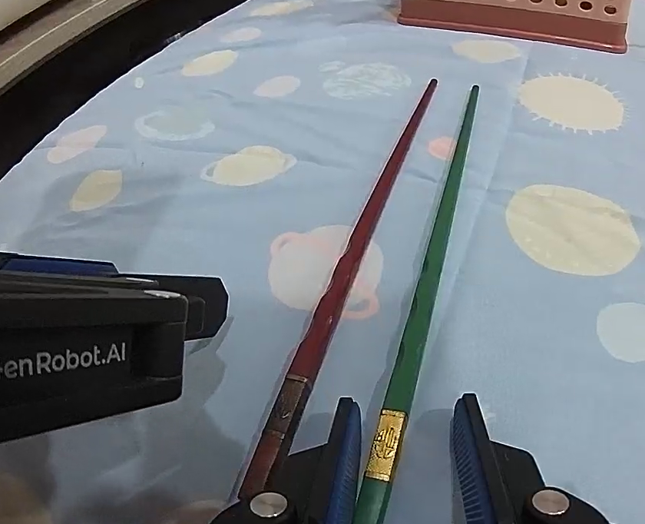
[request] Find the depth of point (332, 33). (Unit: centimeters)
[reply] 35.0
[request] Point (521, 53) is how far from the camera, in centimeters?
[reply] 28.3
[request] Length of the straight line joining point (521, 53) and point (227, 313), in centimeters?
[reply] 26.0
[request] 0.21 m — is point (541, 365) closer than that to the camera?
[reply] Yes.
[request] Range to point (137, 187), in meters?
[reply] 0.233
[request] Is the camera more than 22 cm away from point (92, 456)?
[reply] No.
